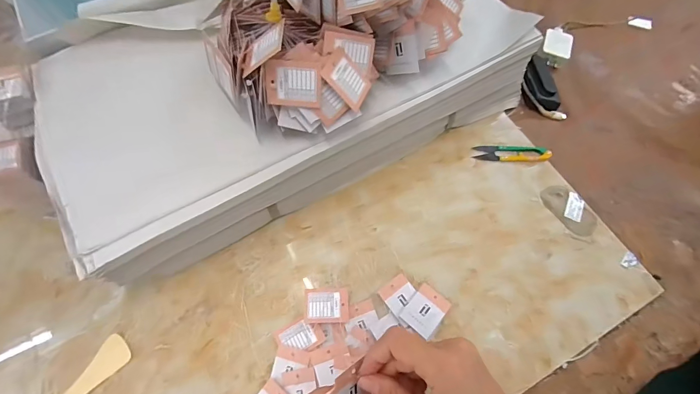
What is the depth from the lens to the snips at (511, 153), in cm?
48.6
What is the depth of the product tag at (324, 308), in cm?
39.8
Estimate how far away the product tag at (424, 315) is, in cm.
39.9
